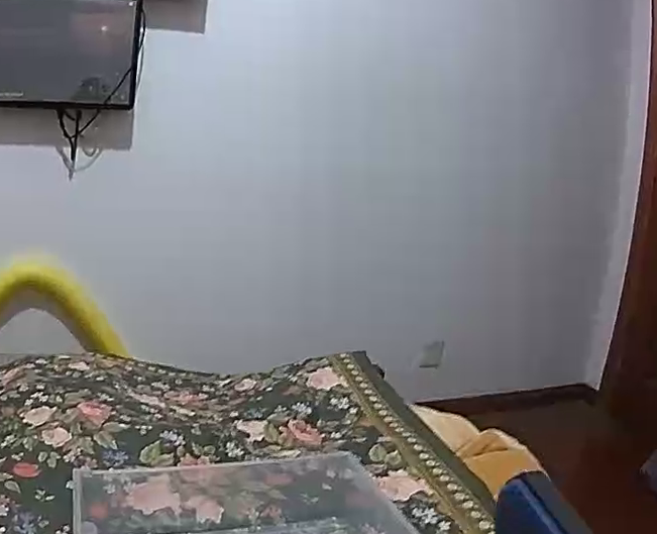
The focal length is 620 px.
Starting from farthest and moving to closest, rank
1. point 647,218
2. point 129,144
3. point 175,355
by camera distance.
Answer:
point 647,218 → point 175,355 → point 129,144

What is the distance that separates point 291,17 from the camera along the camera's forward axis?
1.61 m

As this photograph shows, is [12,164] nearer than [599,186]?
Yes

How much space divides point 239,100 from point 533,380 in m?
1.55

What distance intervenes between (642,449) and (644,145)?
1.14 m

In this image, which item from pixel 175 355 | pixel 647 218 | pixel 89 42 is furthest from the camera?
pixel 647 218

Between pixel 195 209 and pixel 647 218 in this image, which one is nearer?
pixel 195 209

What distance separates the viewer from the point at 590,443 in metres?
2.05

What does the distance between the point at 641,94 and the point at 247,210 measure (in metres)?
1.64

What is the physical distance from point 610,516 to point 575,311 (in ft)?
3.09

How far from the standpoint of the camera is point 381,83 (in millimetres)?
1765

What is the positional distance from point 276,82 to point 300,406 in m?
1.08

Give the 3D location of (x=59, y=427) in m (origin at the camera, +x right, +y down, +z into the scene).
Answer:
(-0.292, 0.176, 0.618)

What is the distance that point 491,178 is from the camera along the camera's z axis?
2007 millimetres

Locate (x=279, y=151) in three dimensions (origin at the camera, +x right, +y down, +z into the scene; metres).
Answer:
(-0.132, -0.316, 1.683)

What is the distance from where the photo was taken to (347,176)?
178.4 cm

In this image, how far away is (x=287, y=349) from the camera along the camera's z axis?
1.83m

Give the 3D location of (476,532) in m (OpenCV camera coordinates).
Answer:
(0.148, 0.249, 0.544)

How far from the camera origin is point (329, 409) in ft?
2.66

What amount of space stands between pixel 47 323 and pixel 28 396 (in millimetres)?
895

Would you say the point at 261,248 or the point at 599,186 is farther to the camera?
the point at 599,186

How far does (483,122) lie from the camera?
194.4 cm

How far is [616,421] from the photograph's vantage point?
2255 mm
